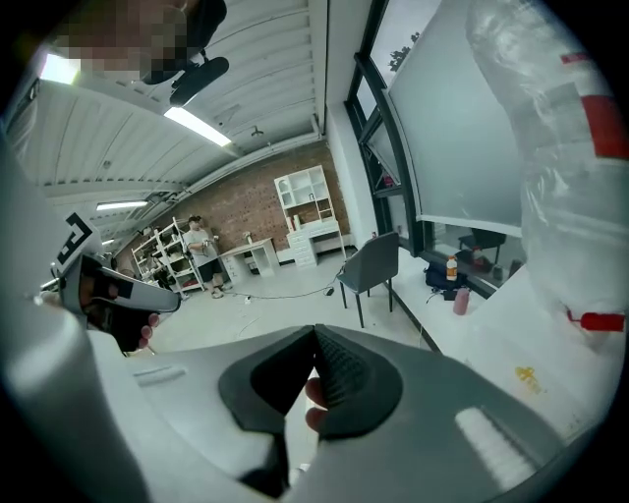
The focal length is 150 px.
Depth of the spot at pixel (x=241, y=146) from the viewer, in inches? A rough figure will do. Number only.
108

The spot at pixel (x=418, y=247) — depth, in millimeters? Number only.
1290

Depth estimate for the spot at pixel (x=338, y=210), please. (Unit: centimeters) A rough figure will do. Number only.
337

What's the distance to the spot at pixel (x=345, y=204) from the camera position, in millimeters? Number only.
3228

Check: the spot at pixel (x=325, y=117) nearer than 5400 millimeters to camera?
yes

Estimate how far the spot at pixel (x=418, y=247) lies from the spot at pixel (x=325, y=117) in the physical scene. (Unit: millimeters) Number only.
2764

